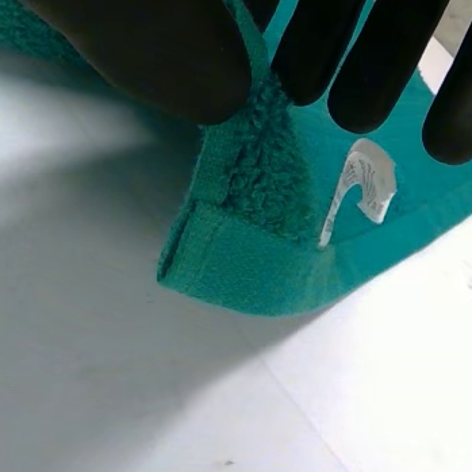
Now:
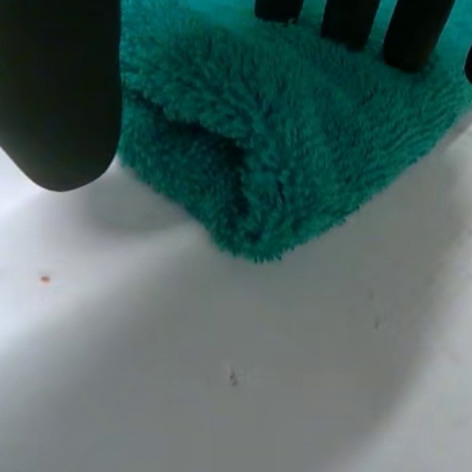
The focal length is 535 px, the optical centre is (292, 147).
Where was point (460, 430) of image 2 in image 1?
out of view
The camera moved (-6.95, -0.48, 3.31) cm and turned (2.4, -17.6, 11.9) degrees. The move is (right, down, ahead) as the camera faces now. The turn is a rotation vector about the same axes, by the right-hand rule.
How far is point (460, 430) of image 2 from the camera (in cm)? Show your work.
In image 1: out of view, so can't triangulate
Depth: about 10.9 cm
